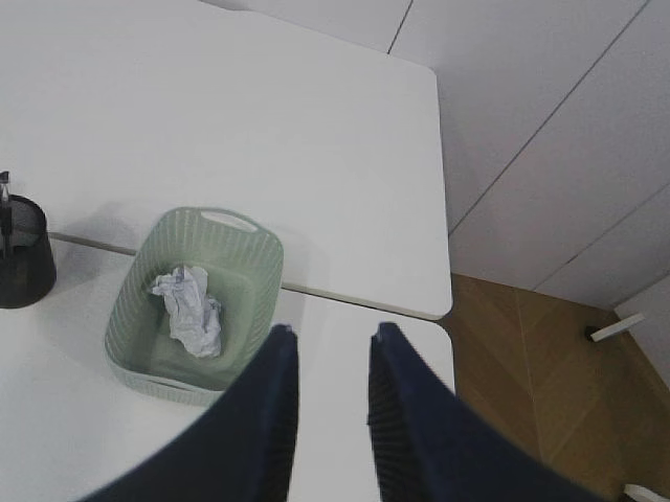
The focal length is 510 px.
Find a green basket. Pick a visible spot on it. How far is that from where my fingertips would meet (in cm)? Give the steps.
Where the fingertips would meet: at (332, 338), depth ~ 12.1 cm
Green basket: at (241, 255), depth ~ 65.2 cm
Ahead = object depth - fingertip depth = 65.2 - 12.1 = 53.1 cm
Right of the fingertips ~ -12.1 cm
Down from the fingertips ~ 0.6 cm
Distance = sqrt(ahead**2 + right**2 + down**2) = sqrt(53.1**2 + (-12.1)**2 + 0.6**2) = 54.5 cm
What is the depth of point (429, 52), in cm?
104.2
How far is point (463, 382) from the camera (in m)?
1.45
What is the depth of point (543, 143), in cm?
119.8
